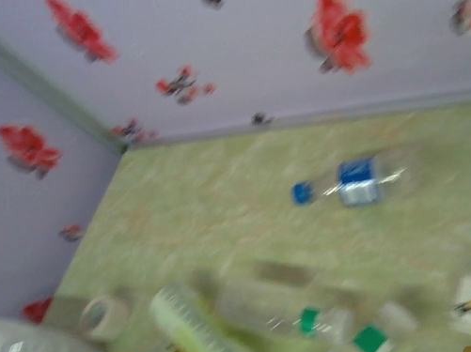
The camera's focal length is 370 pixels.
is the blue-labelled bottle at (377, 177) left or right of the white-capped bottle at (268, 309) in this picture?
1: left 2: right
2: right
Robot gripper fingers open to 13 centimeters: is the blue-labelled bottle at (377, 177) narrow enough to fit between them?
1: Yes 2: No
1: Yes
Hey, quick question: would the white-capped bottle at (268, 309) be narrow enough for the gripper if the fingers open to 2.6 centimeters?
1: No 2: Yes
1: No
